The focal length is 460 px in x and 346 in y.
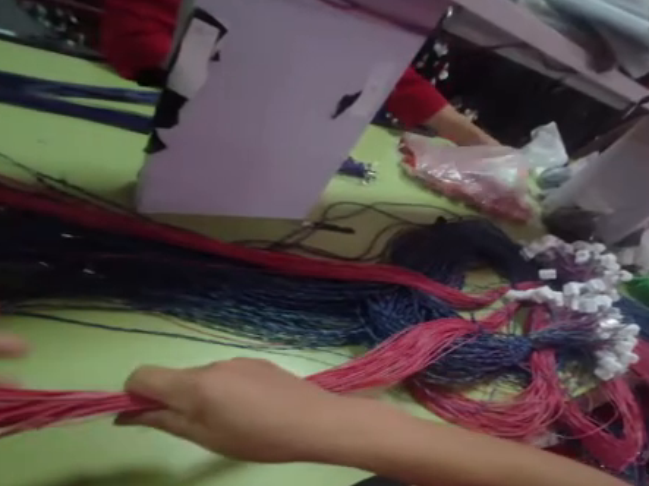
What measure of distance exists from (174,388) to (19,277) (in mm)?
256

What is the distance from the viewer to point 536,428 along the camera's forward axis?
1.520 feet

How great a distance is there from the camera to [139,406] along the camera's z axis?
0.220 m

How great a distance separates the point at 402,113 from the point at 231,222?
836 mm

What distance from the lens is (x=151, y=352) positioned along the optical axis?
36.5 centimetres

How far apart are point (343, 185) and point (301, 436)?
0.693 meters

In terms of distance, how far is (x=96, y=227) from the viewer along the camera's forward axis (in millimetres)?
471

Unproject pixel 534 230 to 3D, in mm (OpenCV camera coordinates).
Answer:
(487, -34, 1119)

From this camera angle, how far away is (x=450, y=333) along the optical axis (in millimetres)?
469

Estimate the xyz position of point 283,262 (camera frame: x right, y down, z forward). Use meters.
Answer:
(-0.045, 0.028, 0.528)

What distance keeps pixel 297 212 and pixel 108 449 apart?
0.442 meters

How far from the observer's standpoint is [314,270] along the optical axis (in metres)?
0.539

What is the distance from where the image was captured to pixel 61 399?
0.686ft

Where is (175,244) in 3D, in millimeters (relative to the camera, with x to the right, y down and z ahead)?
(-152, 4, 495)

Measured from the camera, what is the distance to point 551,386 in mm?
537

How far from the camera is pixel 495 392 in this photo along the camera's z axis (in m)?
0.502
